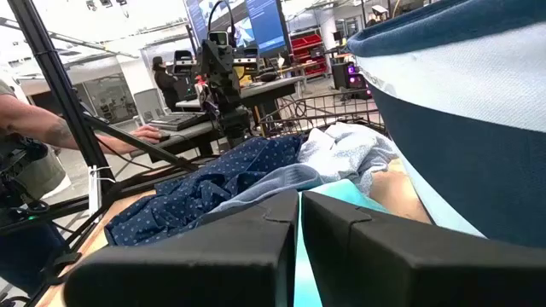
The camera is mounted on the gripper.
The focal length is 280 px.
1. Is the dark navy patterned cloth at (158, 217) still farther away than 7 cm along the line the tool tip is pointing? True or false?
True.
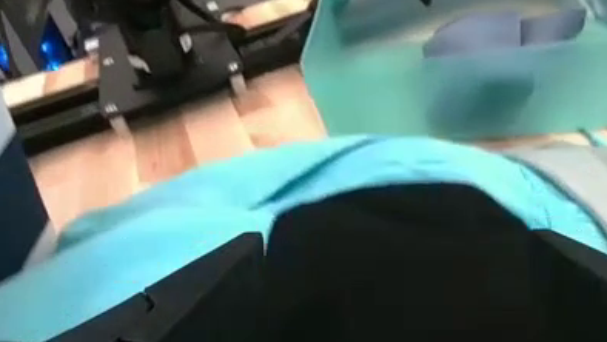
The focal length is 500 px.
2. Is the turquoise cloth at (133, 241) still farther away than 10 cm along the line the tool tip is pointing? True or false?
False.
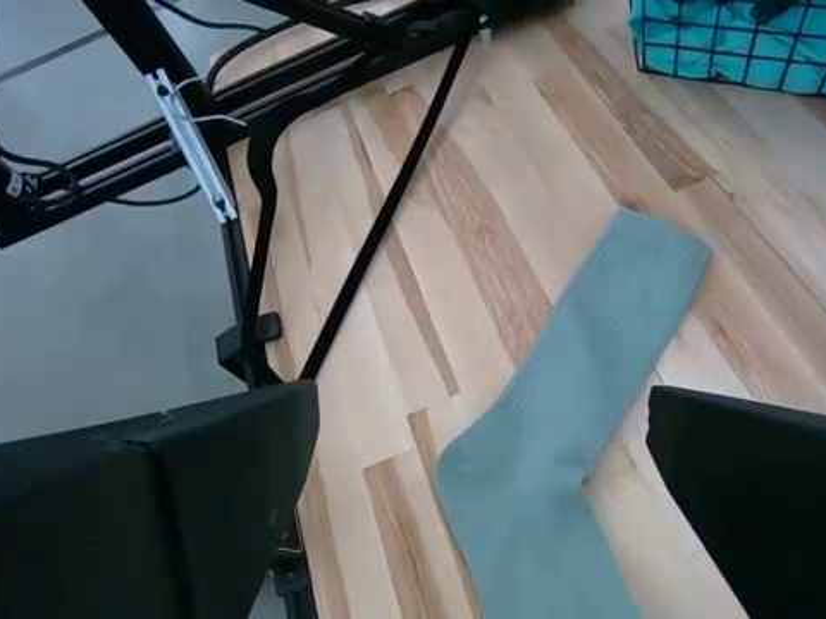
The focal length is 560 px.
3. Is the grey-green cloth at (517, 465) still farther away than 10 cm along the line the tool tip is pointing? True or false?
True.
